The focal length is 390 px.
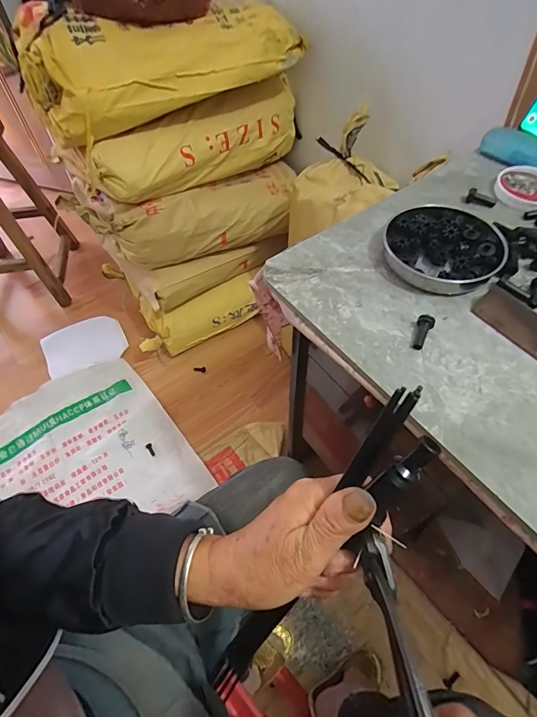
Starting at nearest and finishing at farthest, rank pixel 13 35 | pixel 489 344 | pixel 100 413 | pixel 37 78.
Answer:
pixel 489 344 → pixel 37 78 → pixel 13 35 → pixel 100 413

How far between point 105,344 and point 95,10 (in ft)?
3.108

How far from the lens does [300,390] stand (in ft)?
2.286

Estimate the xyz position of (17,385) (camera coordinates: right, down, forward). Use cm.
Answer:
(-89.9, 9.9, 141.0)

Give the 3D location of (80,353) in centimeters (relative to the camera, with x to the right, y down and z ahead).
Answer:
(-69.0, -1.9, 144.6)

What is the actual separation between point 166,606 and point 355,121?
1001 mm

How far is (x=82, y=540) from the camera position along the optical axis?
0.257m

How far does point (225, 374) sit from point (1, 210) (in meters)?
0.903

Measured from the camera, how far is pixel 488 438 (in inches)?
14.21

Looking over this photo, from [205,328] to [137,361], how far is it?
28.9 centimetres

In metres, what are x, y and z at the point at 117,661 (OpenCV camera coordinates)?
(-0.131, 0.262, 0.338)

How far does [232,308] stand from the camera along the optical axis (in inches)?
53.19

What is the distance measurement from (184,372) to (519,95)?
110.8cm

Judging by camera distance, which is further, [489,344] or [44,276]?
[44,276]

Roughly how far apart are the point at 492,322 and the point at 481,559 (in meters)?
0.790

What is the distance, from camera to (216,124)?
1.018 m

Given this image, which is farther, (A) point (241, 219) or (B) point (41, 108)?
(A) point (241, 219)

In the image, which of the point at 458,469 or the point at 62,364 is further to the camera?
the point at 62,364

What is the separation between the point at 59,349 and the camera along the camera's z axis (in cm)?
145.8

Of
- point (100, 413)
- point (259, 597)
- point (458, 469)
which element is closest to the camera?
point (259, 597)

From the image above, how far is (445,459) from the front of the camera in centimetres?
36.6

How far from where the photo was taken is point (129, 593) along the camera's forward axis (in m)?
0.249

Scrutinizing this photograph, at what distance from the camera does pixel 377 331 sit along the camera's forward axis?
0.434 m
